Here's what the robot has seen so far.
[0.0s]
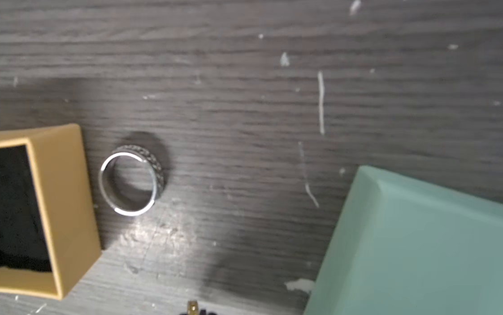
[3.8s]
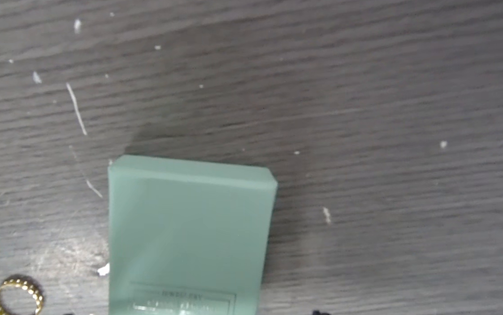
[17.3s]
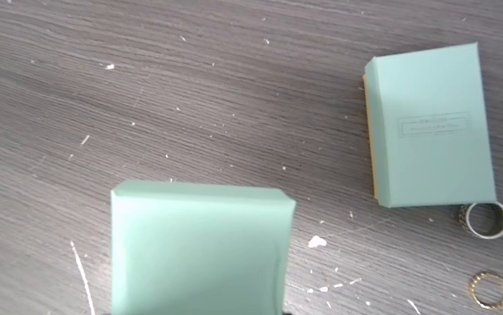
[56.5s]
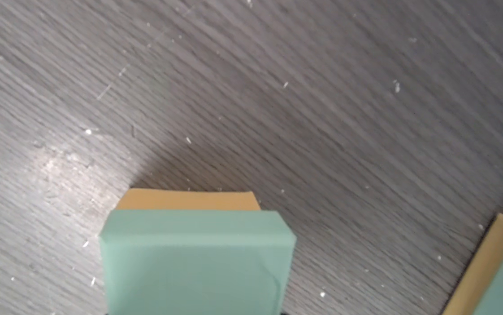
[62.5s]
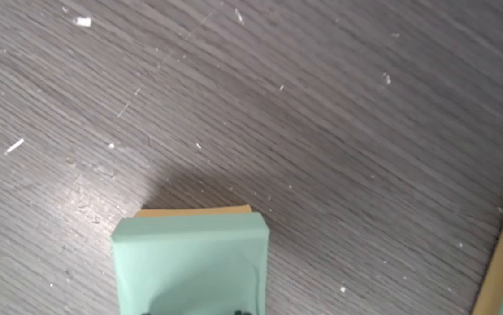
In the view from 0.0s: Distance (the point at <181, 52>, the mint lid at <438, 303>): 9.5 cm
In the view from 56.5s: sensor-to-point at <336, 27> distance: 10.8 cm
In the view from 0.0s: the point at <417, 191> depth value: 8.5 cm
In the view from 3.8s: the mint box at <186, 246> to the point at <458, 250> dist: 9.6 cm
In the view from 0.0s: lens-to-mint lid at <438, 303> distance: 8.6 cm
